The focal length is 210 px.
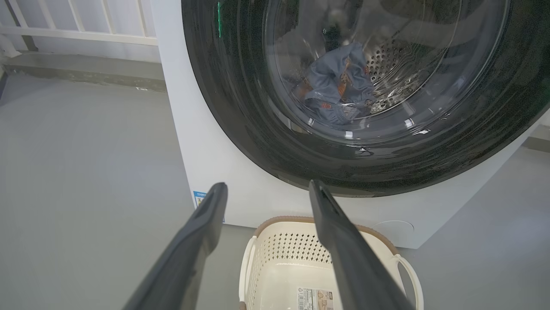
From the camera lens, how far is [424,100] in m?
0.31

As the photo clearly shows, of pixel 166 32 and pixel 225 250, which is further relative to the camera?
pixel 225 250

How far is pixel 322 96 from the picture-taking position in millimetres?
366

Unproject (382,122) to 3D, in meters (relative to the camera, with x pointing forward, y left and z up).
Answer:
(0.344, -0.179, 0.046)

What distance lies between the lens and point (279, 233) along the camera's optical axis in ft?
1.40

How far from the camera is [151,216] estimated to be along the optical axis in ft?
1.65

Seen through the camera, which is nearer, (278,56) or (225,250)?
(278,56)

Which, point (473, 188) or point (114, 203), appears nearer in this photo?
point (473, 188)

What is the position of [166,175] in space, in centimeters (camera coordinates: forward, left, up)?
(59.2, 30.6, -7.0)

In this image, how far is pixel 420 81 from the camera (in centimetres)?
31.3

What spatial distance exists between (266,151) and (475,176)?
361mm

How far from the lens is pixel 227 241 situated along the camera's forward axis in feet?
1.60

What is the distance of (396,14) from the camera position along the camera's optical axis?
0.28m

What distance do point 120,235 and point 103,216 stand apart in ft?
0.24

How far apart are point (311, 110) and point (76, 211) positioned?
0.59 meters

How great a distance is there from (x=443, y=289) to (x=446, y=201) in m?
0.22

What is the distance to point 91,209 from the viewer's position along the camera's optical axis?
0.49 meters
